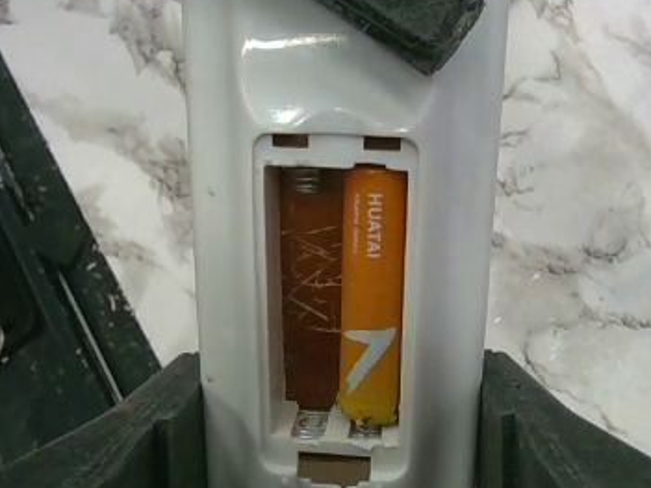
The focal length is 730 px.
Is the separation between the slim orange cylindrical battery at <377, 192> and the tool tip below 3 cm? no
